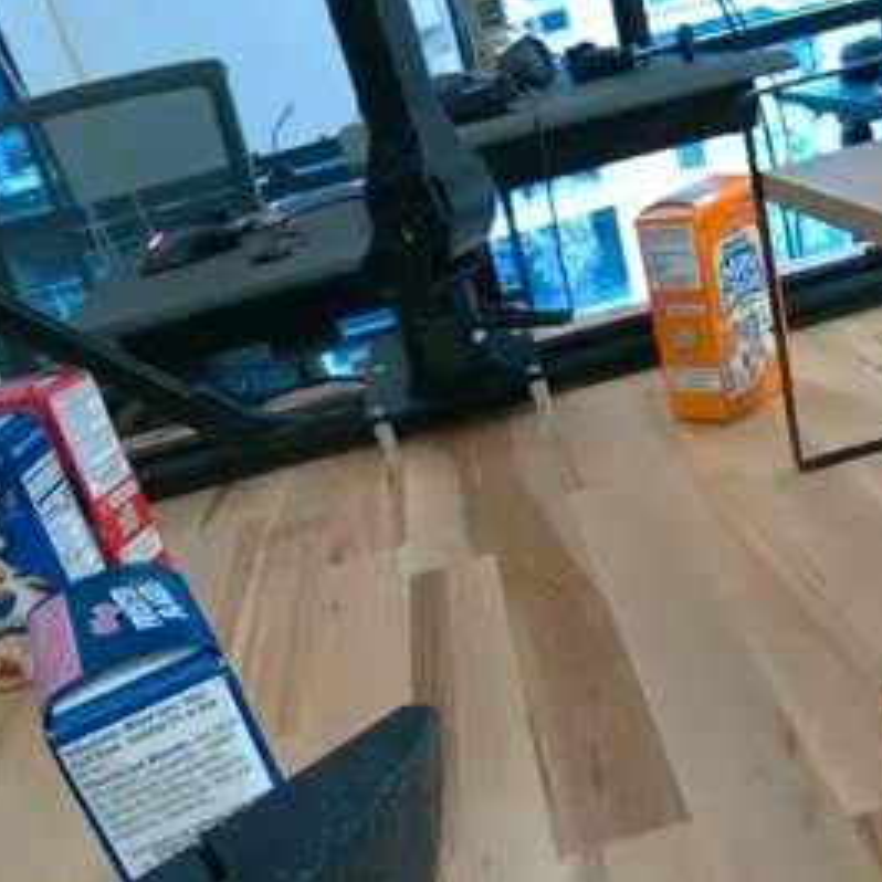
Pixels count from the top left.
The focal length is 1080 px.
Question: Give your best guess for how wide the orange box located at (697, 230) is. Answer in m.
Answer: 0.065 meters

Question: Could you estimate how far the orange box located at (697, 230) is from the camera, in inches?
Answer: 22.5 inches

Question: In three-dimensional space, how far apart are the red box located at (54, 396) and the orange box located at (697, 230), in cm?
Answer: 33.9 centimeters

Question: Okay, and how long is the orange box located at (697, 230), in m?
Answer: 0.129 meters

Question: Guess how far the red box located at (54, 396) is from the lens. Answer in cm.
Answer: 53.2 centimeters

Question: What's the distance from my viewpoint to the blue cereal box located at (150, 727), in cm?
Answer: 23.4 centimeters

